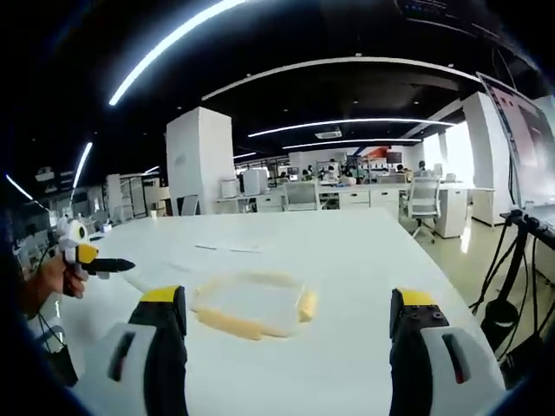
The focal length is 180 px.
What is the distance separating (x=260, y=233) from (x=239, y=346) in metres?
0.530

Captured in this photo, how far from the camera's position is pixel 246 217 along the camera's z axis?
1074mm

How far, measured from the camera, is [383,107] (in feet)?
11.494

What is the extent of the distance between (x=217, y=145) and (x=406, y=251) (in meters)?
3.684

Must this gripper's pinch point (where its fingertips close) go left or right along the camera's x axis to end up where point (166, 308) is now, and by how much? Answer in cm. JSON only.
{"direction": "left", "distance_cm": 7.4}

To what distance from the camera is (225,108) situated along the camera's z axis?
11.073 ft

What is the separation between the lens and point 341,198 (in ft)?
7.525

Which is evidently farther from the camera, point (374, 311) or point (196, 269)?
point (196, 269)

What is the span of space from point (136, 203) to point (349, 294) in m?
7.420

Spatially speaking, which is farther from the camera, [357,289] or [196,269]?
[196,269]

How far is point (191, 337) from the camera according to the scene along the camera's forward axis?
0.195 metres

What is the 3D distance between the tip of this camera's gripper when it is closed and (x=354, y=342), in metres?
0.140

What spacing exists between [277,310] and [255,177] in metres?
2.565

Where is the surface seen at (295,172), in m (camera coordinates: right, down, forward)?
(0.236, -1.191, 5.371)

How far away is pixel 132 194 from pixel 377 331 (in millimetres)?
7534

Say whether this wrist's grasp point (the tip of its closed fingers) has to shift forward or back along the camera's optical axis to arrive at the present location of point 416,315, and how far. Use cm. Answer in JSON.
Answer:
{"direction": "back", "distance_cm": 6.4}

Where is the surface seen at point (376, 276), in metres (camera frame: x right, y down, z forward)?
(0.179, 0.128, 0.319)

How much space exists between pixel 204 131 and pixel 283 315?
11.561ft

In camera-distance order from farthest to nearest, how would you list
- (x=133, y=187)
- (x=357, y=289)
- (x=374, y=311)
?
(x=133, y=187) > (x=357, y=289) > (x=374, y=311)

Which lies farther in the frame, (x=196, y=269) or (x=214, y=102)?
(x=214, y=102)

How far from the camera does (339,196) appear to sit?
2301mm

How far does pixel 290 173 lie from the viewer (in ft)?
17.645

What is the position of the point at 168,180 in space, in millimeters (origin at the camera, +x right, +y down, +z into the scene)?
(-2507, -661, 3238)

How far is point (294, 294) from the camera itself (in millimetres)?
307

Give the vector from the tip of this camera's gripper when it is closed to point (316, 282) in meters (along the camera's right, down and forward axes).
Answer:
(0.047, 0.083, 0.211)

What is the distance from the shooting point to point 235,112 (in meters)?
3.615

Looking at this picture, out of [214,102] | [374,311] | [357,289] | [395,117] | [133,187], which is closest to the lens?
[374,311]
